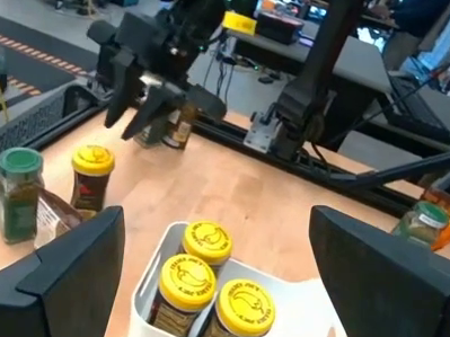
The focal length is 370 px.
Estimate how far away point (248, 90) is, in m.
3.013
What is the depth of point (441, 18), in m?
3.198
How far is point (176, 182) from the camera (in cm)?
60.4
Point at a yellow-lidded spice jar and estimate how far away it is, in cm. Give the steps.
Location: (186, 280)
Edge pixels: (158, 284), (207, 306)
Apparent span = sqrt((207 - 158)**2 + (306 - 284)**2) = 54 px
Physical span ~ 4.3 cm
Depth = focal length * physical span / apparent span = 370 * 4.3 / 54 = 29.5 cm
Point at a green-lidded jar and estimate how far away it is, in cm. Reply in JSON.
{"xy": [18, 180], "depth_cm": 37.3}
